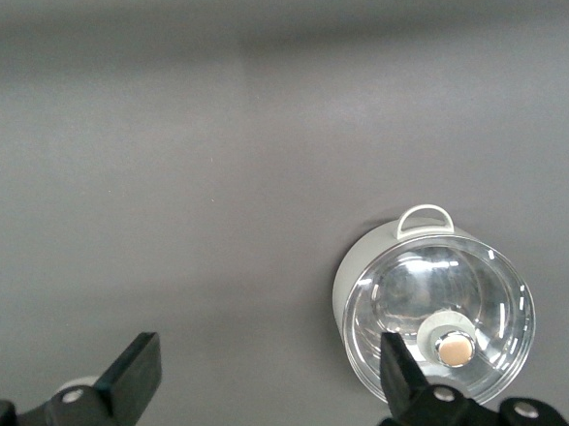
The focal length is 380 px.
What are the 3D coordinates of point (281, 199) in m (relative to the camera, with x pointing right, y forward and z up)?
(-0.004, 0.585, 0.020)

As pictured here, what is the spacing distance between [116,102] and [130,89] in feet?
0.095

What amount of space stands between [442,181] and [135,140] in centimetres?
47.8

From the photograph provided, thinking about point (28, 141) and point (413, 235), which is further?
point (28, 141)

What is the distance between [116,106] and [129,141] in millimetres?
56

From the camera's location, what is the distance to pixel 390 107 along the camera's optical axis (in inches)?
22.03

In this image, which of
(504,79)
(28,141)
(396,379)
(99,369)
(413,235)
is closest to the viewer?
(396,379)

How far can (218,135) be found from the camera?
57.5cm

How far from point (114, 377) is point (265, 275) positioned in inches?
19.19

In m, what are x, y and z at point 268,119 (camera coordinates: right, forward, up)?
(-0.023, 0.569, 0.142)

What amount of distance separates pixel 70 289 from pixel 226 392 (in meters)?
0.311

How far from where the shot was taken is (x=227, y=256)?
0.600 meters

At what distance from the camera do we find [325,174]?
1.893ft

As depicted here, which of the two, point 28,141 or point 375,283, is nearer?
point 375,283

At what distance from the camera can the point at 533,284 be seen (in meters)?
0.589

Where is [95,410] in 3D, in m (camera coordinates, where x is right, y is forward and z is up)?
(-0.052, 0.103, -0.055)

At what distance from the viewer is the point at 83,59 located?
22.30 inches

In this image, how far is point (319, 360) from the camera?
2.034 ft

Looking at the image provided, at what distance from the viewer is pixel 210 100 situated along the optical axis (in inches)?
22.36

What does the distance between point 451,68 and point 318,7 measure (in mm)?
215

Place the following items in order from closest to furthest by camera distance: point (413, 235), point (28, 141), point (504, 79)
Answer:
point (413, 235), point (504, 79), point (28, 141)

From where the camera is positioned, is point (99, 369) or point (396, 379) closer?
point (396, 379)

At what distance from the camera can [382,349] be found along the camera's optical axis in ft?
0.468
